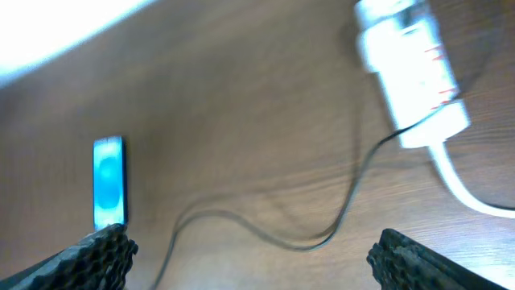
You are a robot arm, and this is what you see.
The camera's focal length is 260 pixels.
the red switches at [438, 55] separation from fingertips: 13.4 in
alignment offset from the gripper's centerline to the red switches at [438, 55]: right: 8.6 in, then up: 1.5 in
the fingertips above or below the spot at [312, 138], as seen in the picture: below
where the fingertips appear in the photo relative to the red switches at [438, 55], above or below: below
